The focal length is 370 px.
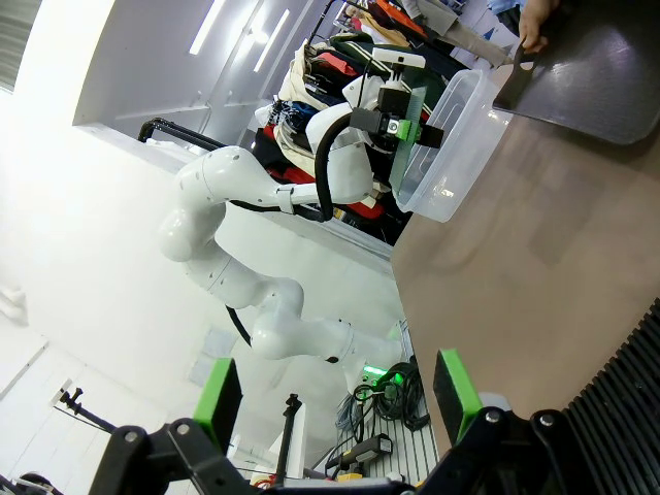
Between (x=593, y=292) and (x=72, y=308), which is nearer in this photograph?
(x=593, y=292)

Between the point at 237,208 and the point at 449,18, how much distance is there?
2358mm

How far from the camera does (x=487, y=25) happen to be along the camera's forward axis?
135.50 inches

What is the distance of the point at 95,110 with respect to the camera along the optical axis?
188.8 centimetres

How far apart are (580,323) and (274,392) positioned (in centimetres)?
218.6

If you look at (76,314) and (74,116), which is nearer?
(74,116)

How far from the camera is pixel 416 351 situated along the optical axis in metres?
0.633

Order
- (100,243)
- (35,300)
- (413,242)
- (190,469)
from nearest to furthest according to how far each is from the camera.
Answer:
(190,469), (413,242), (100,243), (35,300)

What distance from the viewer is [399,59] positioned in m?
0.478

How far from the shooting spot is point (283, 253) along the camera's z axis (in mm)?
1983

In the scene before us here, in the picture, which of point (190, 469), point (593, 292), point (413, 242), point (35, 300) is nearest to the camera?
point (190, 469)

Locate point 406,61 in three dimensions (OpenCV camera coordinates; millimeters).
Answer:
(108, -280, 476)

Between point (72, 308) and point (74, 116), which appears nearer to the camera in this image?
point (74, 116)

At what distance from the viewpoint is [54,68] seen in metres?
1.576

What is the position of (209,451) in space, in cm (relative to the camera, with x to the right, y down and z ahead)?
(-3.2, 5.1, 8.4)

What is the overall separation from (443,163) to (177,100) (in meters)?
3.203

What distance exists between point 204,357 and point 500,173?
2171 mm

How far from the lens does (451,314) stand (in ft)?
1.912

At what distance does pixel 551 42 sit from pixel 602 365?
23.21 inches

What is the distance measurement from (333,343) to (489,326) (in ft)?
1.729

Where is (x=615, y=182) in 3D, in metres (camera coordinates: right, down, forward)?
(0.325, -0.085, 0.332)

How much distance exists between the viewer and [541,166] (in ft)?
1.624

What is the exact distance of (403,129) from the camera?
457 millimetres
